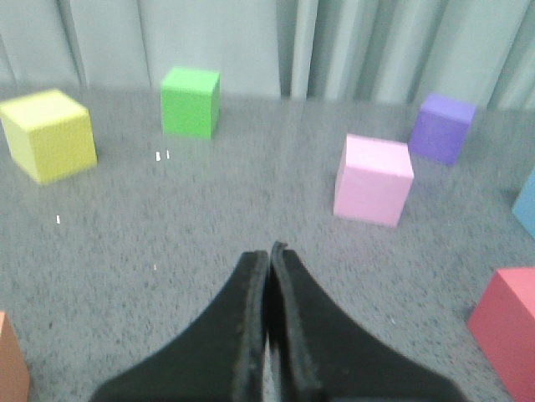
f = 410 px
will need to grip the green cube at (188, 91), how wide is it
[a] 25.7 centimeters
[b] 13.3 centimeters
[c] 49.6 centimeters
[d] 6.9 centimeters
d
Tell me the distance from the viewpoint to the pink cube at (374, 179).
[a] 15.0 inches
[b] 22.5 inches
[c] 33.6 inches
a
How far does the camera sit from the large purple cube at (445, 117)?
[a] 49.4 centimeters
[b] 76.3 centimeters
a
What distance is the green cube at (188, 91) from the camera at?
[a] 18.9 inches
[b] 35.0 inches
a
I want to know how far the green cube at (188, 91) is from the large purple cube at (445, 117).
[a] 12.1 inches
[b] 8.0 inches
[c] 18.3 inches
a
